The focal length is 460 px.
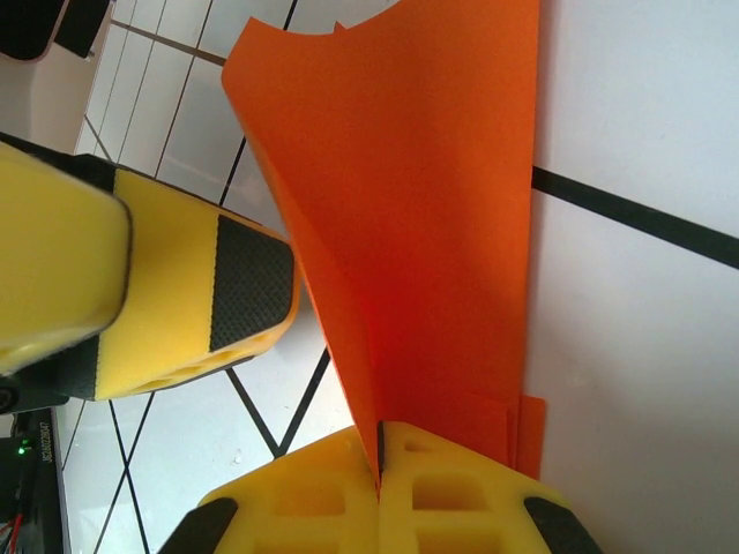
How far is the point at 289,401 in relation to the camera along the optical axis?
137mm

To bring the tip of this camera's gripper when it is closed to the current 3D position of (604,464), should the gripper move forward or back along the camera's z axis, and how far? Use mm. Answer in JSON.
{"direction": "back", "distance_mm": 21}

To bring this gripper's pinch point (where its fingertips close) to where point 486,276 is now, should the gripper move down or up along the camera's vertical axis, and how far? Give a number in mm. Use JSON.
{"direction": "up", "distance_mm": 36}

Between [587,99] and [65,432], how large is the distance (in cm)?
39.9

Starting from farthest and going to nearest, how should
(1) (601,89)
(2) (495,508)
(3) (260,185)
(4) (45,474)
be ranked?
(4) (45,474), (3) (260,185), (1) (601,89), (2) (495,508)

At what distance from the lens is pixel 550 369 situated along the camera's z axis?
81 millimetres

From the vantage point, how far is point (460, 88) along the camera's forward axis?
0.338ft

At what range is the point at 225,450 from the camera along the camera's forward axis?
0.161 m

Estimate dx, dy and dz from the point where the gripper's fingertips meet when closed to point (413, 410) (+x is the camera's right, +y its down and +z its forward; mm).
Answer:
(8, -6, 6)

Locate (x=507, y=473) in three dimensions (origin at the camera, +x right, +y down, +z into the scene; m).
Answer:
(0.021, 0.029, 0.069)

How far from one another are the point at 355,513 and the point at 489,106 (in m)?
0.082

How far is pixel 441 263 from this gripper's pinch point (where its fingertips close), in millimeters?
41

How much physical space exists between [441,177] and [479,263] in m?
0.023

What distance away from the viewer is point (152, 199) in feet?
0.339

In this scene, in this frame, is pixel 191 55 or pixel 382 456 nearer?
pixel 382 456

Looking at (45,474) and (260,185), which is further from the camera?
(45,474)

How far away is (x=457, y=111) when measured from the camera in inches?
4.04

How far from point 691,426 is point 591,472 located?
0.055 ft

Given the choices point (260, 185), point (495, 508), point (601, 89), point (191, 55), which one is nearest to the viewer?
point (495, 508)

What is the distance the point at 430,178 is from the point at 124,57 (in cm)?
39.7

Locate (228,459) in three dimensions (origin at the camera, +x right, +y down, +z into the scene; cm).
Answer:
(-4.9, 6.2, 15.8)

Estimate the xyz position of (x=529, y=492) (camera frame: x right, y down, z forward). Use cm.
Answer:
(2.3, 3.0, 6.4)

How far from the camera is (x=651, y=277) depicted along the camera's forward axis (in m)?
0.072

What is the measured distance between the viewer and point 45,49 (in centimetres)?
12.1

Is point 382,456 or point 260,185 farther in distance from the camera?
point 260,185

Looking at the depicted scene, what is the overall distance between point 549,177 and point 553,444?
49mm

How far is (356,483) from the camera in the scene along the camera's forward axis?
0.068m
